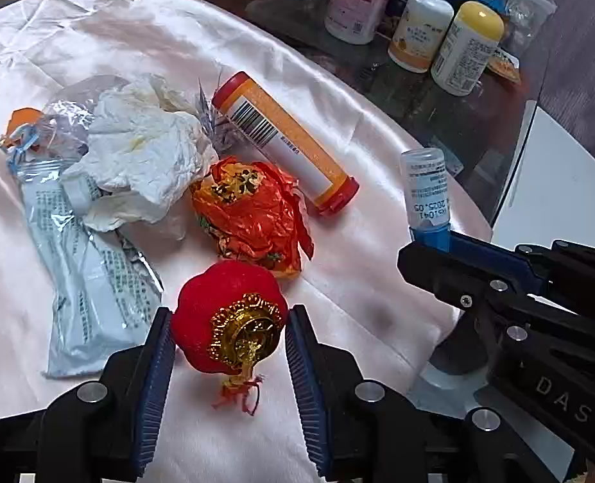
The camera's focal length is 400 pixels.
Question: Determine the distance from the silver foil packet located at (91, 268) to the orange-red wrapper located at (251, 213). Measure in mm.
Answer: It comes to 80mm.

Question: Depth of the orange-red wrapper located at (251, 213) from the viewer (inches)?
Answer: It's 7.3in away.

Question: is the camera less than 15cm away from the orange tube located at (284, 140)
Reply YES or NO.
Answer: NO.

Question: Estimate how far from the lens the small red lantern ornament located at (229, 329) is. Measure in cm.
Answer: 10.6cm from the camera.

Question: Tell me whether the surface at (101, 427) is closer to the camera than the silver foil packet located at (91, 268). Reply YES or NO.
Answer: YES.

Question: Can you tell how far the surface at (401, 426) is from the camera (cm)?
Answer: About 7.2cm from the camera.

